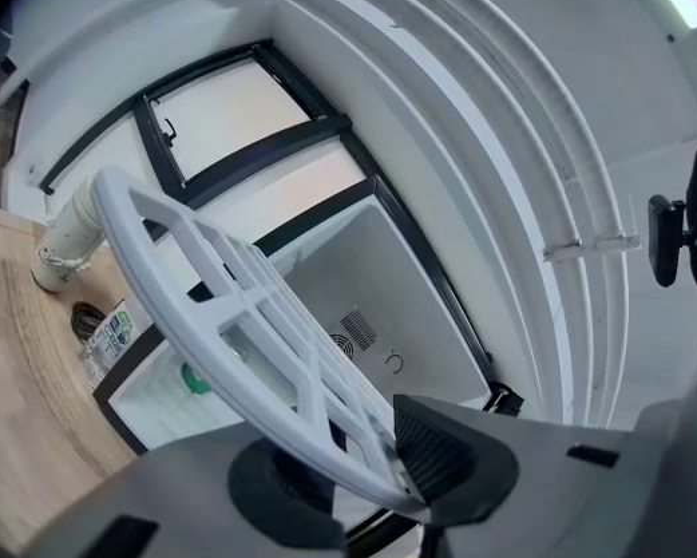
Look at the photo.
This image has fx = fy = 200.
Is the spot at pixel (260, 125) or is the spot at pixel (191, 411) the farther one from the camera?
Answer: The spot at pixel (260, 125), I'd say.
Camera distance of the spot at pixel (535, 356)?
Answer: Estimated at 915 millimeters.
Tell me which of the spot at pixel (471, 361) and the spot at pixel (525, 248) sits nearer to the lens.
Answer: Closer: the spot at pixel (471, 361)
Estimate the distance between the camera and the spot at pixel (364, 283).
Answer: The depth is 419 millimeters.
